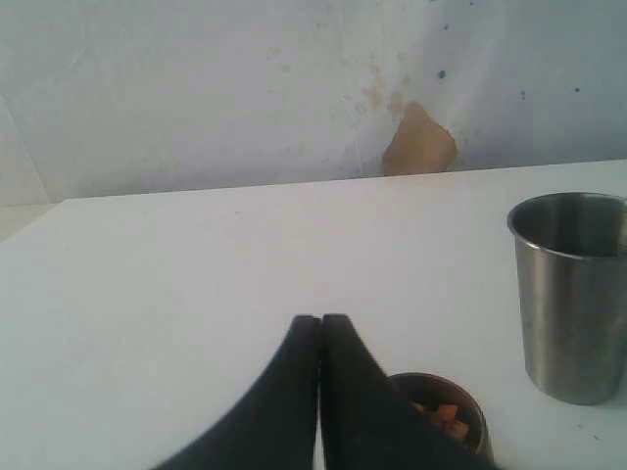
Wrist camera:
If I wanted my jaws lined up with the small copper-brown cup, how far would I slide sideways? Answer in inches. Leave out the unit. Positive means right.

2.5

